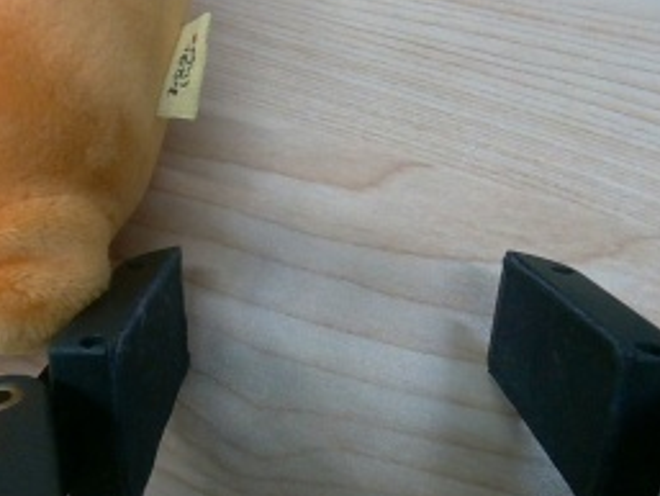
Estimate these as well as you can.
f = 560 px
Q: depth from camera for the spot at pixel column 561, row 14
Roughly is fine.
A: About 17cm.
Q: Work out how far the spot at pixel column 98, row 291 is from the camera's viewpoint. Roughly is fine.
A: About 7cm.
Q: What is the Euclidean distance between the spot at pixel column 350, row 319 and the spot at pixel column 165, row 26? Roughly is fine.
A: About 6cm.
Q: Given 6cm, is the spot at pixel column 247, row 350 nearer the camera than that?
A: No.
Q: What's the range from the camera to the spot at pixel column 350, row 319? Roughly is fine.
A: About 11cm.
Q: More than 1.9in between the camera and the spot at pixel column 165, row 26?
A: Yes.
